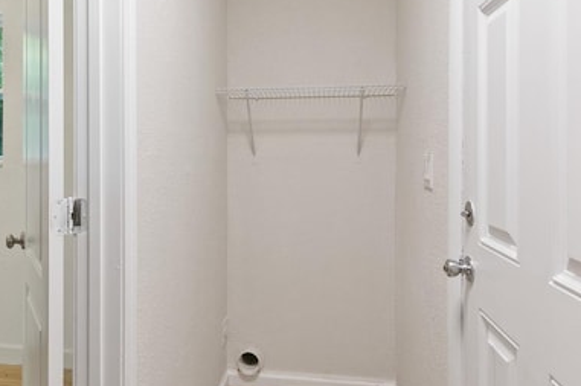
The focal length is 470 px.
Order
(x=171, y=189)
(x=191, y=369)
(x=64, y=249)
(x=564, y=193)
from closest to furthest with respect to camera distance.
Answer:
(x=564, y=193) → (x=64, y=249) → (x=171, y=189) → (x=191, y=369)

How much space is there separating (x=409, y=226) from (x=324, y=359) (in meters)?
0.93

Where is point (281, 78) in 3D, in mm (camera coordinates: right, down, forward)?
(-54, -614, 2479)

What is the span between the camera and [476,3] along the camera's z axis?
4.00 ft

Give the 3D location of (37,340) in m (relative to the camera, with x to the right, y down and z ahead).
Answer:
(-0.76, 0.44, 1.38)

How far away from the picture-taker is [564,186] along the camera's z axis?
0.83 meters

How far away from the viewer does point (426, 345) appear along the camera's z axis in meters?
1.81

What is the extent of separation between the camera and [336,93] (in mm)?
2444

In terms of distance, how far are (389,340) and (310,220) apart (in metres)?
0.74

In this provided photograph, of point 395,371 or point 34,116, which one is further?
point 395,371

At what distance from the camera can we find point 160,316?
1462mm

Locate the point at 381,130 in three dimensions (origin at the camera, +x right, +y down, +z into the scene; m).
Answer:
(0.46, -0.33, 2.48)

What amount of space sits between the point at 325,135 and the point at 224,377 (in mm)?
1384

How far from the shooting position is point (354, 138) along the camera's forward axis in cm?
249

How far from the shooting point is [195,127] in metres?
1.86

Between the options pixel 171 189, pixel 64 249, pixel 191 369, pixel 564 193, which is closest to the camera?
pixel 564 193

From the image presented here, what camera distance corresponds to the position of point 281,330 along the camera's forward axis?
2.60m

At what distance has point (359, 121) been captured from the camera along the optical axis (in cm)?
247

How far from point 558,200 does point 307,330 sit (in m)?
1.92

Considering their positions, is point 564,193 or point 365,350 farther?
point 365,350

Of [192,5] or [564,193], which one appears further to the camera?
[192,5]

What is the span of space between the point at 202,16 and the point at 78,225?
114cm

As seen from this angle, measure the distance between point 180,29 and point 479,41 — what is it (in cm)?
98
